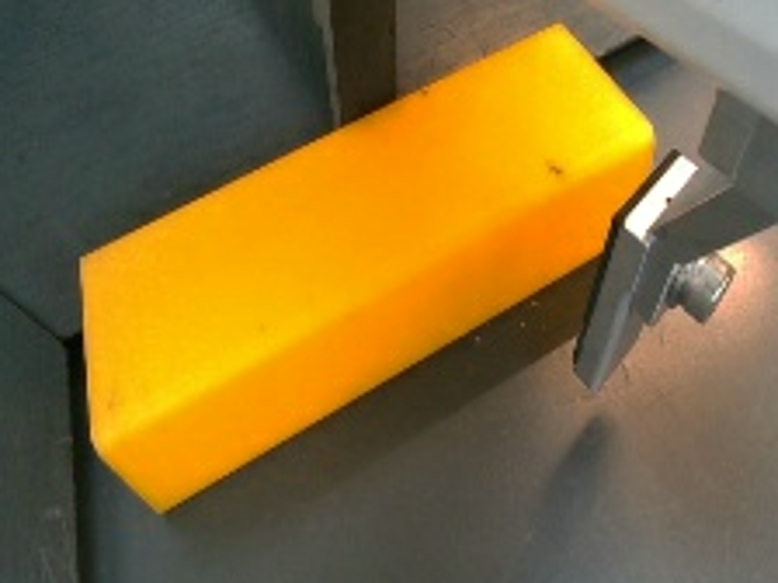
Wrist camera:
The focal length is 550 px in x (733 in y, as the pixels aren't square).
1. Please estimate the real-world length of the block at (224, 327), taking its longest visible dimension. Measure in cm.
Roughly 14.8 centimeters
